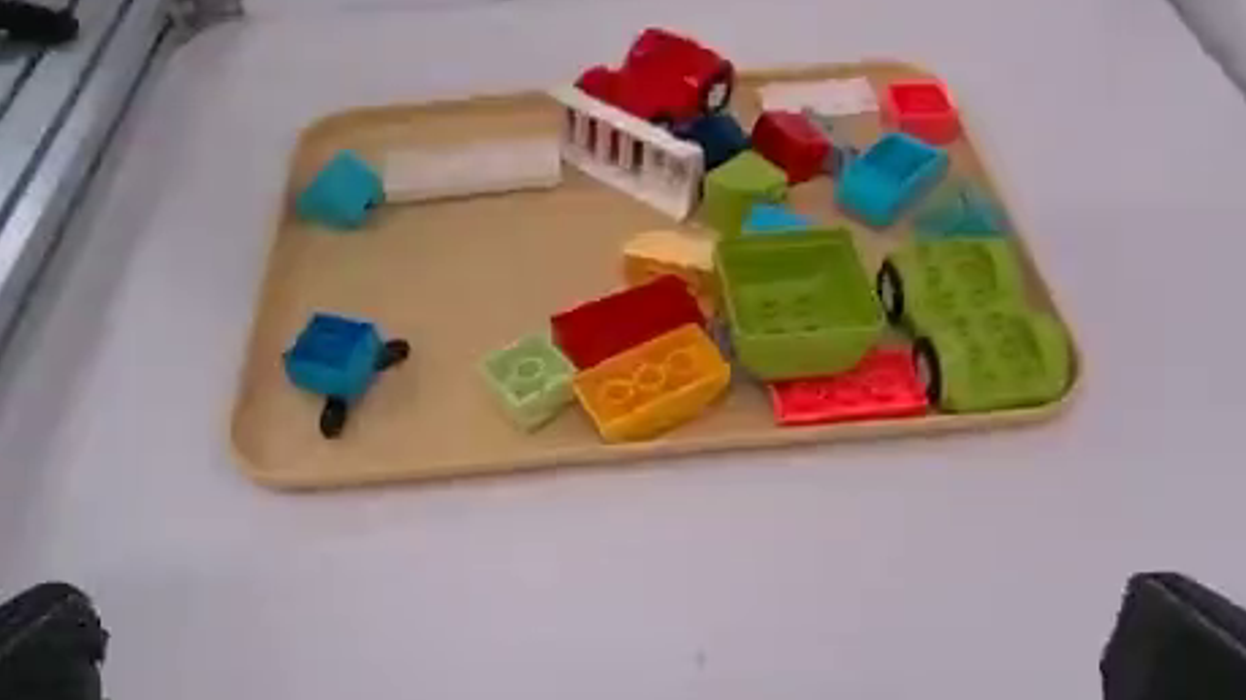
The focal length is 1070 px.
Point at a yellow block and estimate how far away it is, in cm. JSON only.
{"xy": [650, 386], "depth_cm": 45.9}
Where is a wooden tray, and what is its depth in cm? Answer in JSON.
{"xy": [451, 275], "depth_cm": 54.4}
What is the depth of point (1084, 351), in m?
0.487
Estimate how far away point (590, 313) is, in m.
0.485
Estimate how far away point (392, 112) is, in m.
0.640
